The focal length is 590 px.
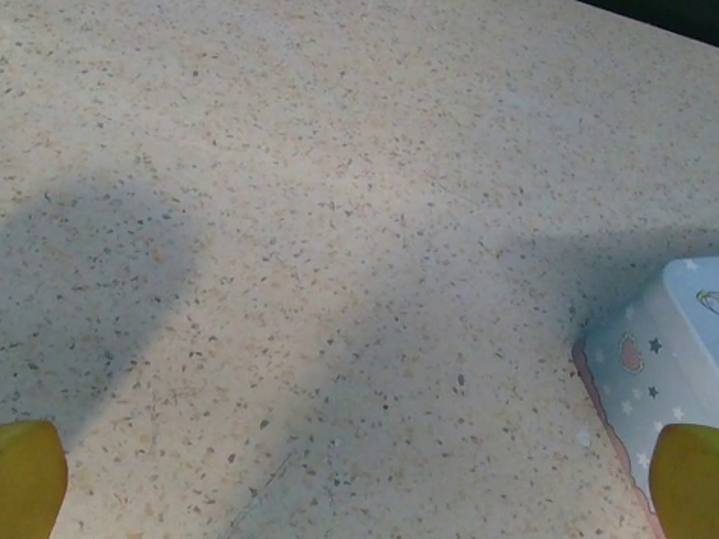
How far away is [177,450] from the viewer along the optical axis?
0.760ft

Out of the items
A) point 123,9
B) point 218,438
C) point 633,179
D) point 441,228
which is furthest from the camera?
point 633,179

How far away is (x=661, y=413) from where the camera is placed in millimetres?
255

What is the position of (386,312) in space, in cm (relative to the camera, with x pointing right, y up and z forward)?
(1.3, -2.1, 29.2)

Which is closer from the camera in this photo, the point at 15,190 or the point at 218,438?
the point at 218,438

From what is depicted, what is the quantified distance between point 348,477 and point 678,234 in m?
0.275

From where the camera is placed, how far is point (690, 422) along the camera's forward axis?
24.2 cm

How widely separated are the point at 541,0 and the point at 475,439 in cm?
41.6

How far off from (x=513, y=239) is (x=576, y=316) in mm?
55

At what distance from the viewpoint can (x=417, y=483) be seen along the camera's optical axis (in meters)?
0.250

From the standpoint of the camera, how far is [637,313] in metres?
0.263

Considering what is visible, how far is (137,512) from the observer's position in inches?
8.51

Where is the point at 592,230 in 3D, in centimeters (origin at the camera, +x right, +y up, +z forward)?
(14.3, 2.4, 36.5)

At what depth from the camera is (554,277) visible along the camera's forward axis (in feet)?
1.099

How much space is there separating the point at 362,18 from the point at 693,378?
0.324m

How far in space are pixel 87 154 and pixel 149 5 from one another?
0.138 m

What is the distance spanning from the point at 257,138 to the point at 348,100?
0.072 m

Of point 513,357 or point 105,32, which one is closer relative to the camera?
point 513,357

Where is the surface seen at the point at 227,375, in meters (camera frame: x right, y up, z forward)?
(-0.056, -0.045, 0.253)

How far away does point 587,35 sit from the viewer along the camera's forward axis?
50.1 cm

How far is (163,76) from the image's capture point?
1.122ft

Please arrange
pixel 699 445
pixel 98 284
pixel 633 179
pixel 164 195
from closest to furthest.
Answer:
pixel 699 445
pixel 98 284
pixel 164 195
pixel 633 179

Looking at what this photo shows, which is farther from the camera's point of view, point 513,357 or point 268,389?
point 513,357
